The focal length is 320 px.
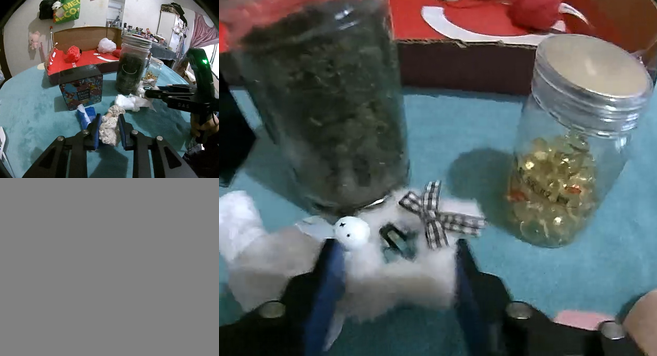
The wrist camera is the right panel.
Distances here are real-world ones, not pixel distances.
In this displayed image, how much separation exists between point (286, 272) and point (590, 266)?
12.3cm

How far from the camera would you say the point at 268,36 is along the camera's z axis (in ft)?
0.23

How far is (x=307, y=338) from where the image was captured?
0.07 meters

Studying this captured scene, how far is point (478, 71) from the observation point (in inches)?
7.07

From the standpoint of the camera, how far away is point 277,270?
0.10m

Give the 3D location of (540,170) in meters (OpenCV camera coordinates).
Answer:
(0.035, -0.003, 0.107)

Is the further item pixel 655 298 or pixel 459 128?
pixel 459 128

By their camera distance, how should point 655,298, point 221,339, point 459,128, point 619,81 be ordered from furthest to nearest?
point 459,128 > point 655,298 > point 619,81 > point 221,339

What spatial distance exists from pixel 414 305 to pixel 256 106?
0.09 m

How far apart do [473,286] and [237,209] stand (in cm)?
10.5

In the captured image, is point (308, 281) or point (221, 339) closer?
point (221, 339)

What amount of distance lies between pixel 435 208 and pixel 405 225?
16 mm

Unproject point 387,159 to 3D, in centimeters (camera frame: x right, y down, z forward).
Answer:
(-2.0, -0.7, 12.4)

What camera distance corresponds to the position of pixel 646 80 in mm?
82

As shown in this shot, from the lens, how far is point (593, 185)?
10.3cm

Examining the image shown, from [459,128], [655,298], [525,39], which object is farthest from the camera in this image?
[525,39]

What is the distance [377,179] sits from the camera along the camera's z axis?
12.7 cm

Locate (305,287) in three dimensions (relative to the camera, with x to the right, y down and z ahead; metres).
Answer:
(-0.037, 0.032, 0.084)

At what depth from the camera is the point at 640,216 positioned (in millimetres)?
139

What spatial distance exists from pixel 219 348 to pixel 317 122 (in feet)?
0.24

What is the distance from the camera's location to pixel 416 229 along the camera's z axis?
13.2 centimetres

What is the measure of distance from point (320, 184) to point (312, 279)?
0.139ft

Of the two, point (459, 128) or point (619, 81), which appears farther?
point (459, 128)
